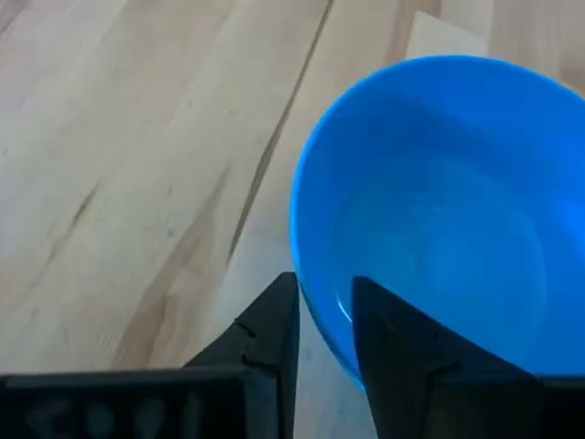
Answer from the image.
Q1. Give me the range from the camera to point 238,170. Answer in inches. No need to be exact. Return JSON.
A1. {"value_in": 6}

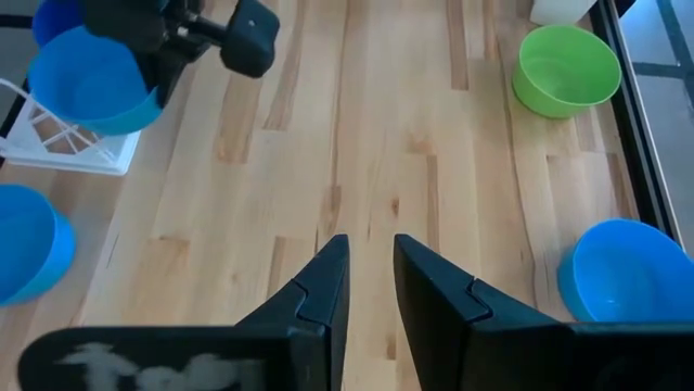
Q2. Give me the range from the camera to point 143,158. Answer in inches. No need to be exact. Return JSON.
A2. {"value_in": 16}

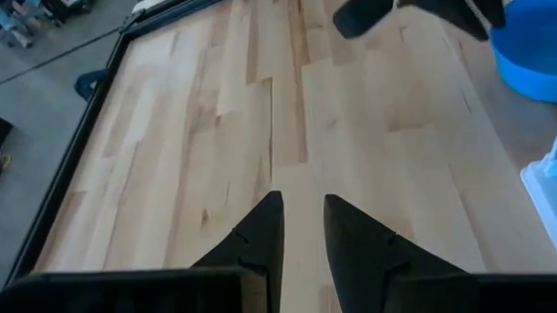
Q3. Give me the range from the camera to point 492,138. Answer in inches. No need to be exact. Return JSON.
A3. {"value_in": 11}

